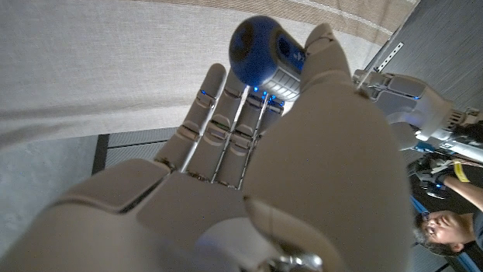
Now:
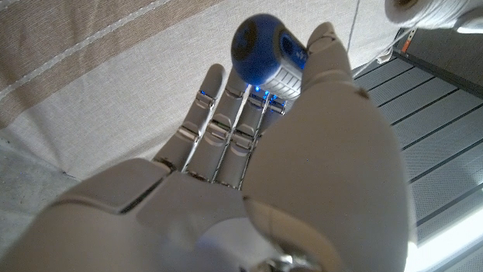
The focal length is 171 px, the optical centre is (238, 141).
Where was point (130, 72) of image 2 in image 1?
[74, 24]
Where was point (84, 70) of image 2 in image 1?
out of view
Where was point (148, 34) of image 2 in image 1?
out of view
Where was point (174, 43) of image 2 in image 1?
[140, 19]
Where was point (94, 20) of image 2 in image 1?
out of view
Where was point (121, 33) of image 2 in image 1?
out of view
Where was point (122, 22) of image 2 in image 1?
out of view
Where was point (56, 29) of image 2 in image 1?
out of view
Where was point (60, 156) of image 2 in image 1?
out of view
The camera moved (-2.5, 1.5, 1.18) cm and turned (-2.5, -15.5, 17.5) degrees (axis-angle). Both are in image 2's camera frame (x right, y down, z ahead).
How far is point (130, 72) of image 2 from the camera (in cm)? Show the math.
Same point in image 1: (74, 24)
Lens distortion: small, but non-square pixels can throw off triangulation
Estimated depth: about 50.1 cm
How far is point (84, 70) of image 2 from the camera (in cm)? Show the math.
Same point in image 1: out of view, so can't triangulate
Estimated depth: about 45.9 cm
